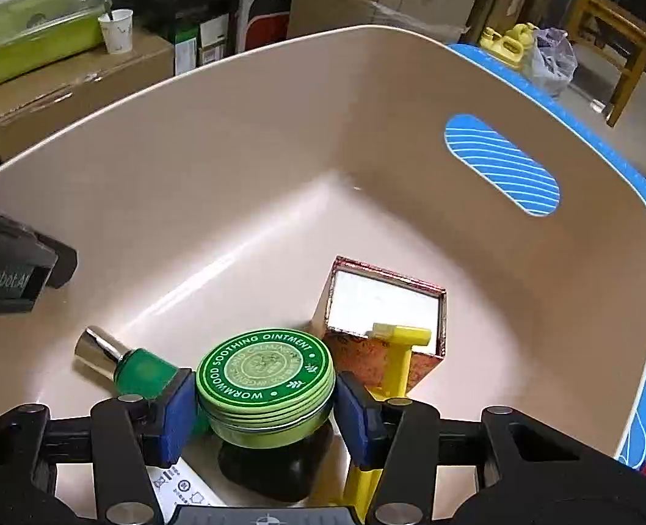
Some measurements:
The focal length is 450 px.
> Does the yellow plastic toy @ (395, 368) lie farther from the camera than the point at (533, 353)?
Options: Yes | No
No
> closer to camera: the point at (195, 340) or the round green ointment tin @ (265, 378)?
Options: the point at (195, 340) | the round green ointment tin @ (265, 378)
the round green ointment tin @ (265, 378)
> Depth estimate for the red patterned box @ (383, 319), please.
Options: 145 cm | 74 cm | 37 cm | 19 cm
19 cm
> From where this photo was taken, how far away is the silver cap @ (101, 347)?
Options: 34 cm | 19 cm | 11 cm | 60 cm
19 cm
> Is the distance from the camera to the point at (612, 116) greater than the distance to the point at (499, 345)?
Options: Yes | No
Yes
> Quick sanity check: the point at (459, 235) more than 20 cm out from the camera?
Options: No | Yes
Yes
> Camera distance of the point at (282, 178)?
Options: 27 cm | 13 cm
27 cm
